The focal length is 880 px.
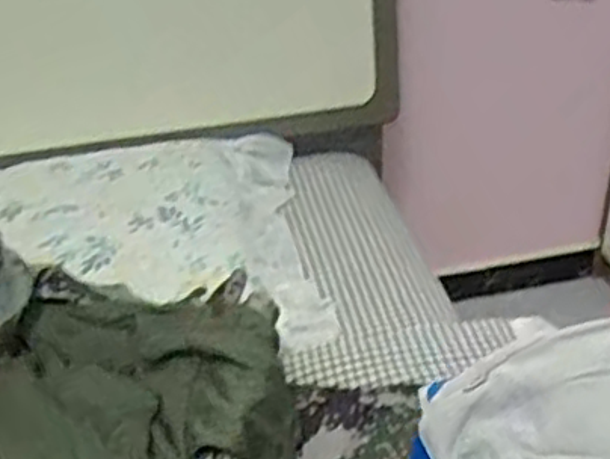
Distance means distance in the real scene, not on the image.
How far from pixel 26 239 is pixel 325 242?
386 millimetres

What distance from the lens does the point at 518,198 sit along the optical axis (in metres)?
1.67

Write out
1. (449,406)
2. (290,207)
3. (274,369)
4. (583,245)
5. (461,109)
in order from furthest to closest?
(583,245) → (461,109) → (290,207) → (274,369) → (449,406)

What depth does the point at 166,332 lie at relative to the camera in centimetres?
85.8

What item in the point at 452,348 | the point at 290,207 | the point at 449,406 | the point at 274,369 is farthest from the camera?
the point at 290,207

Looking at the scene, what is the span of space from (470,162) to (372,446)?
0.86 metres

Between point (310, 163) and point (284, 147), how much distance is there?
45 millimetres

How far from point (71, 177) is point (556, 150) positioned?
3.024 ft

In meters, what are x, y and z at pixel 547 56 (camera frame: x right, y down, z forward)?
(0.429, -0.306, 1.558)

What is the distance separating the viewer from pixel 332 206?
4.201 feet

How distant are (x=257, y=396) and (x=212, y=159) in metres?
0.54

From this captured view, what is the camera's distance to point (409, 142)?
1462 millimetres

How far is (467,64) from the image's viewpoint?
1.49 meters

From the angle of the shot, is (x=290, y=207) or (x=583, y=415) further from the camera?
(x=290, y=207)

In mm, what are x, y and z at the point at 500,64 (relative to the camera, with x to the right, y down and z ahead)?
(338, -285, 1522)

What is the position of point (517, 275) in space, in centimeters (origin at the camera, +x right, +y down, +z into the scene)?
(42.9, 9.3, 175.8)

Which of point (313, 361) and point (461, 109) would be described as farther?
point (461, 109)

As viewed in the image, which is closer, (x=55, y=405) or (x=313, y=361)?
(x=55, y=405)

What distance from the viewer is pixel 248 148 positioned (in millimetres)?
1279

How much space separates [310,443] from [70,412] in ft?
0.73

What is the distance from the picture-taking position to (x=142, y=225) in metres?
1.08

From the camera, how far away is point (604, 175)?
1749mm

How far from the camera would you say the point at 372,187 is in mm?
1354
